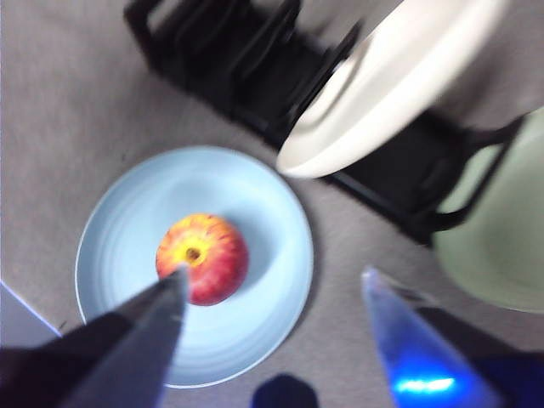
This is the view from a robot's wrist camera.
Seen from the camera, the point at x=200, y=64 lies at a depth of 37.6 centimetres.
The distance of the point at x=222, y=82 from the point at x=202, y=70 is about 2.4 centimetres.
The point at x=345, y=337 is at a depth of 32.7 centimetres.
The scene depth at the point at x=314, y=277 is 34.1 centimetres.
